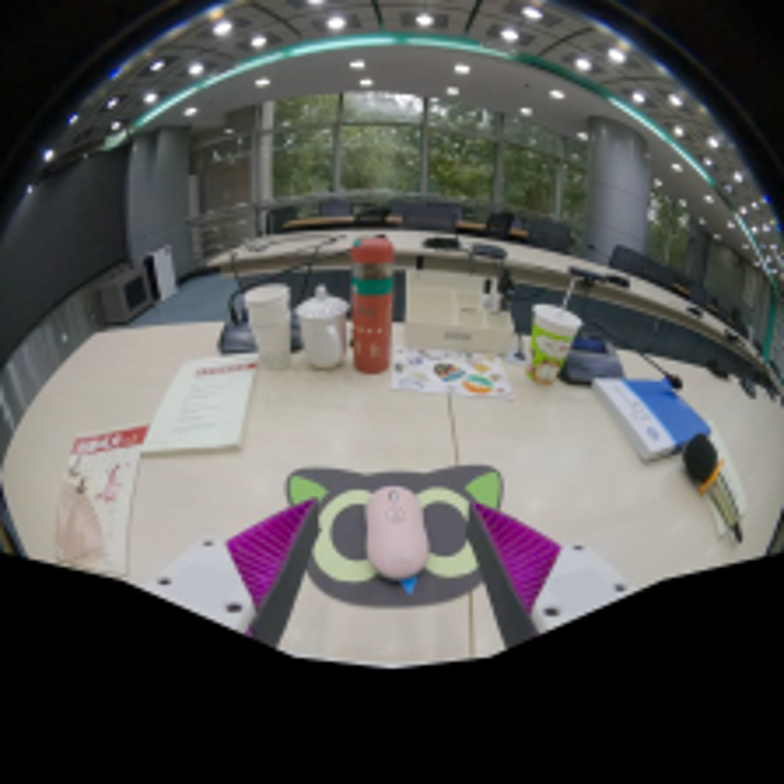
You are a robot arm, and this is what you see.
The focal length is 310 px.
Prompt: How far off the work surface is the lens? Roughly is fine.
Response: 293 mm

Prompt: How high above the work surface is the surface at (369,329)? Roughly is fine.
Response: 83 mm

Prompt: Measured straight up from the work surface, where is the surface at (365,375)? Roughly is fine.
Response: 0 mm

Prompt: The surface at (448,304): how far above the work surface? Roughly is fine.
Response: 73 mm

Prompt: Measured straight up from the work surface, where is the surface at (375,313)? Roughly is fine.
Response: 109 mm

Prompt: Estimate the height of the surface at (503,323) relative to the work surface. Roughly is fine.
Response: 58 mm

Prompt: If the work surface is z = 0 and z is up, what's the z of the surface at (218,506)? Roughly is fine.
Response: 0 mm

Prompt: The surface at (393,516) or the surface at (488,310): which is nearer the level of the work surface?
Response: the surface at (393,516)

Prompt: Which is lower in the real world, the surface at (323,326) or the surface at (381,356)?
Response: the surface at (381,356)

